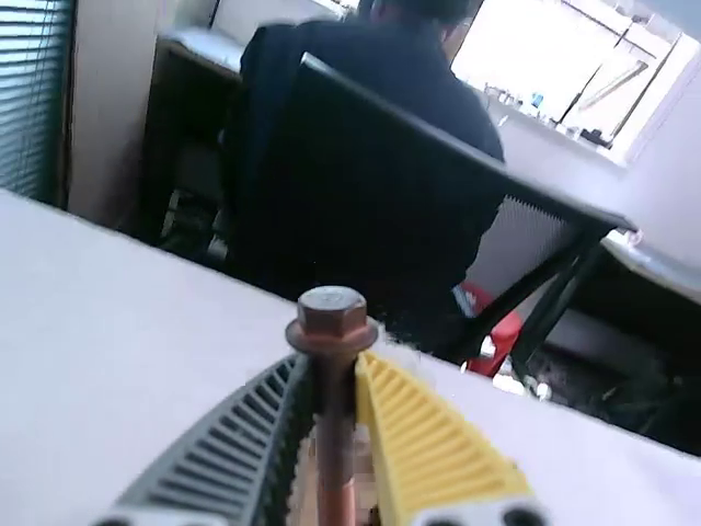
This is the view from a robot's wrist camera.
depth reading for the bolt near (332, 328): 11.4 centimeters
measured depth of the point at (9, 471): 23.0 centimeters
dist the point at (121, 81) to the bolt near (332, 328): 128.6 centimeters
